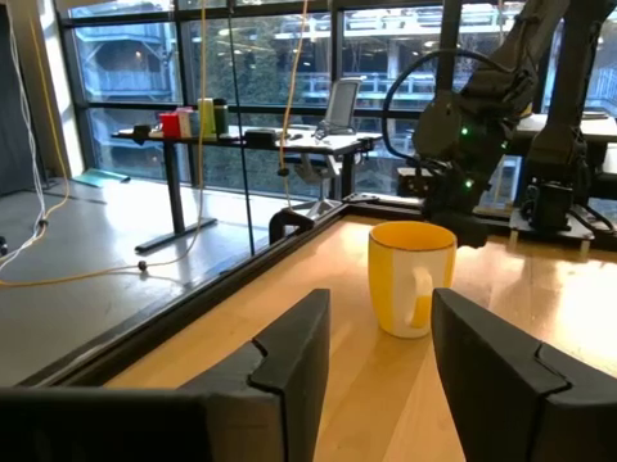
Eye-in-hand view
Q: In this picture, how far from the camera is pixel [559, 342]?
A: 0.41 m from the camera.
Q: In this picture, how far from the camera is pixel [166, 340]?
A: Looks like 0.42 m.
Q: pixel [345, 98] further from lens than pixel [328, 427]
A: yes
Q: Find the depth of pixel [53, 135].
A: Approximately 4.23 m.
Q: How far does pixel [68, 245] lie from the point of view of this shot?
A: Approximately 3.02 m.
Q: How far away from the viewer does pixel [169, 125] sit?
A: Depth: 2.46 m.
